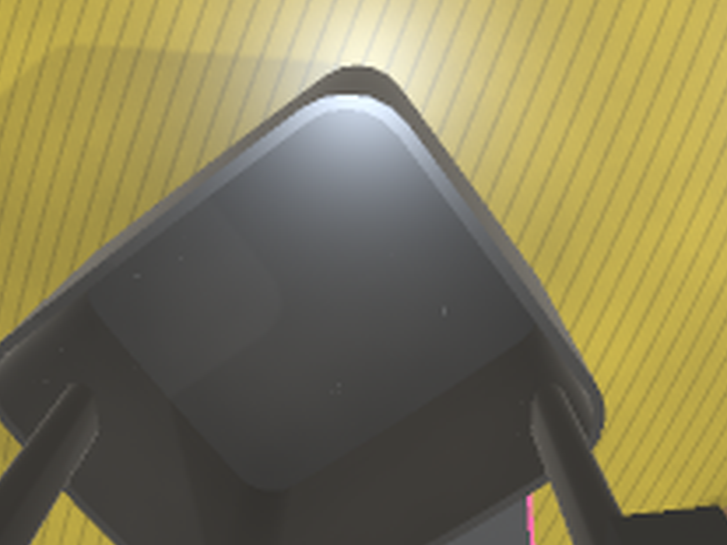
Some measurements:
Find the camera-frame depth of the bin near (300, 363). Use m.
0.302
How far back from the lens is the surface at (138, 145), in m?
0.280
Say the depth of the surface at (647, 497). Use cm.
32.3
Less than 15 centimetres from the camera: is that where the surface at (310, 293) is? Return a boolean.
False
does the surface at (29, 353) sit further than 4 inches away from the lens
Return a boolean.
True
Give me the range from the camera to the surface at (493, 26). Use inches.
10.4
